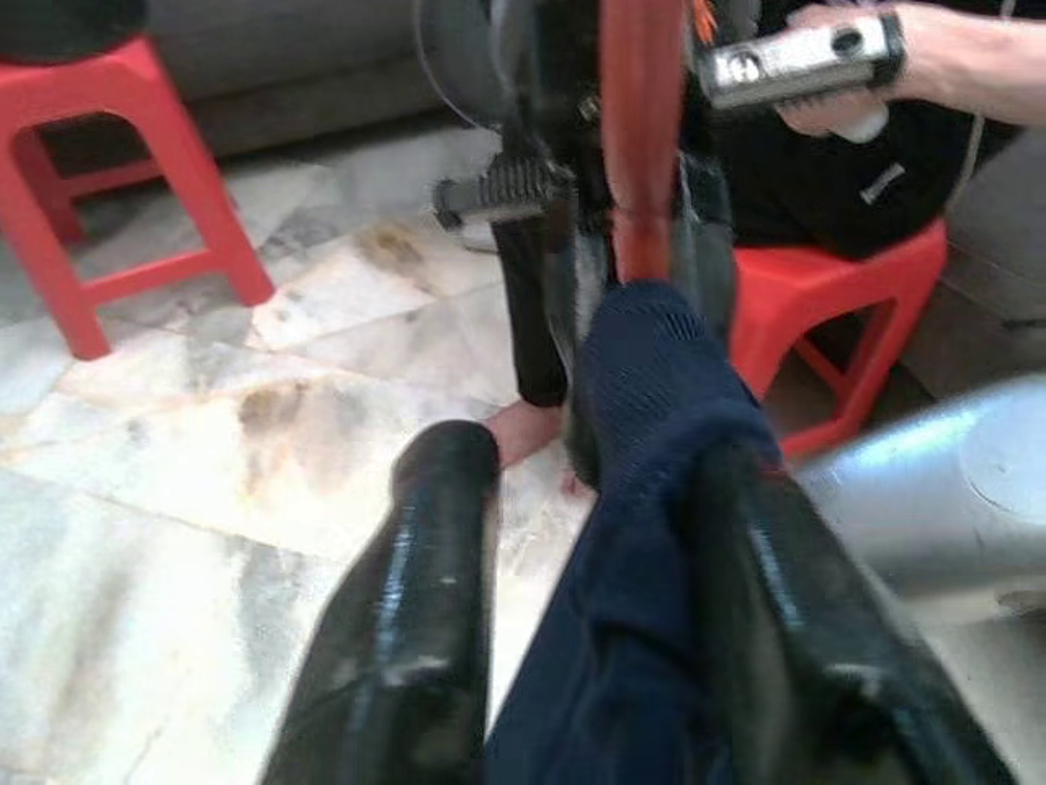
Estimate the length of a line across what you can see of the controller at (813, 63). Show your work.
Physical size ≈ 4.2 cm
Edge pixels: (701, 86), (903, 45)
Apparent size = √((903 − 701)² + (86 − 45)²) = 206 px
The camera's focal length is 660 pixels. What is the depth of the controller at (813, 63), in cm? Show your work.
Depth = focal length × physical size / apparent size = 660 × 4.2 / 206 = 13.5 cm
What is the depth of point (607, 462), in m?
0.09
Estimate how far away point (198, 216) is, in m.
0.98
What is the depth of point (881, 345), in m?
0.75
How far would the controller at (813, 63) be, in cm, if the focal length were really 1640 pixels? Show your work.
Depth = focal length × physical size / apparent size = 1640 × 4.2 / 206 = 33.4 cm
